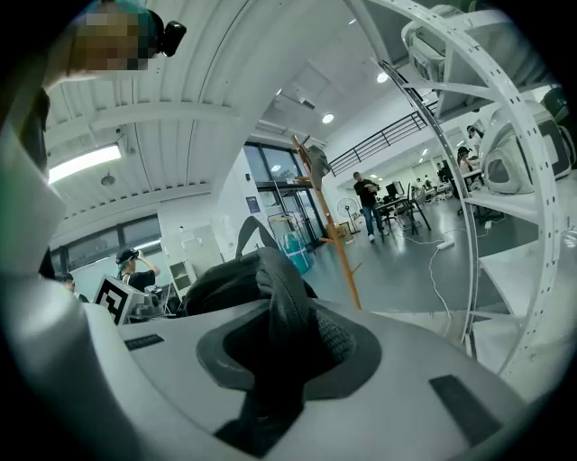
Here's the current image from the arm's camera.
Looking at the spot at pixel column 383, row 127 and the spot at pixel column 402, row 236, what sits nearer the lens is the spot at pixel column 402, row 236.
The spot at pixel column 292, row 177 lies at a distance from the spot at pixel column 383, row 127 of about 4.47 m.
The distance separating the spot at pixel column 297, row 232 and the spot at pixel column 299, row 145 is roughly 2.39 m.
